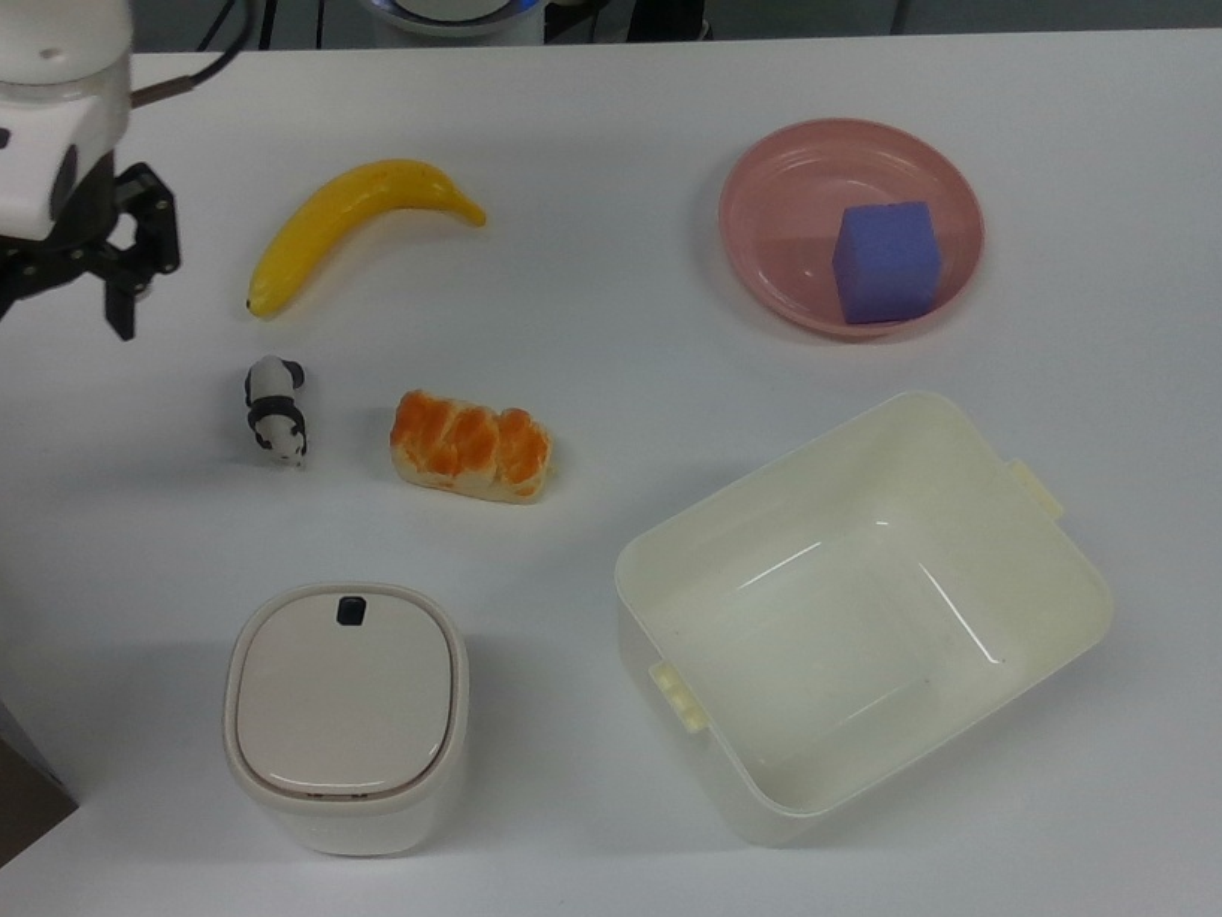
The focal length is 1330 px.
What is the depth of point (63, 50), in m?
0.53
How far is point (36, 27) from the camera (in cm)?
51.9
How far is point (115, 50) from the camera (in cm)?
55.3
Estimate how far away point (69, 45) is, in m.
0.53
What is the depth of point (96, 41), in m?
0.54
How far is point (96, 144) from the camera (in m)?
0.57
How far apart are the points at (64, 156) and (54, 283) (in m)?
0.14
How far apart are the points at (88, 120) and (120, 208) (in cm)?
12.5
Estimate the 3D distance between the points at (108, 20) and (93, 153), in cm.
5.7
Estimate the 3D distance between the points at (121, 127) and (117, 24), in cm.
5.4
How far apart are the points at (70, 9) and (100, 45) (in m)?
0.03
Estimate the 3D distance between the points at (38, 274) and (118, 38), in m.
0.14
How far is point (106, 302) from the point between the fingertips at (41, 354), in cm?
4.6
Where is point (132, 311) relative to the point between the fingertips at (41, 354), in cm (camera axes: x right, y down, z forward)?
4.8, -2.5, 0.7
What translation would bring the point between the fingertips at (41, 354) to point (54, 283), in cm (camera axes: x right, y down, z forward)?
2.7, -2.9, -5.3
